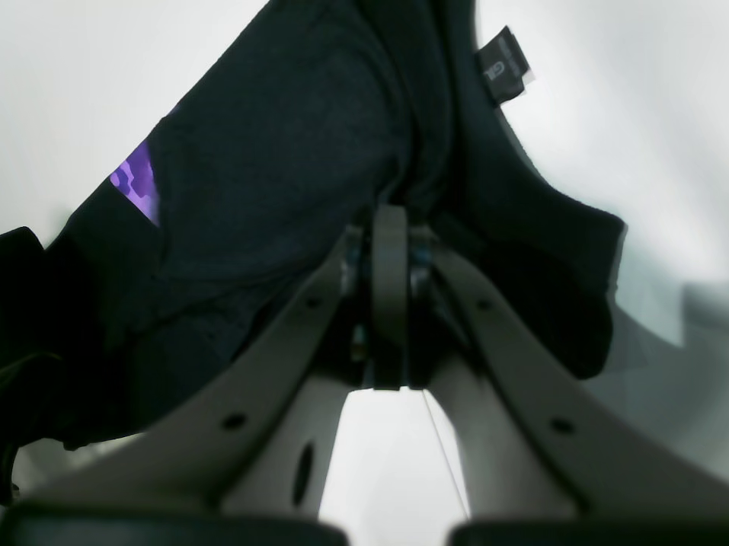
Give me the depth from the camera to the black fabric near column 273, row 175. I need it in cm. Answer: approximately 22.8 centimetres
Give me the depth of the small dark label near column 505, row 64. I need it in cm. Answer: approximately 17.4 centimetres
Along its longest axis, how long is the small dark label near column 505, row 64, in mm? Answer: approximately 26 millimetres
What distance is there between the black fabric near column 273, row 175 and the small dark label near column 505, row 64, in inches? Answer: approximately 5.1 inches
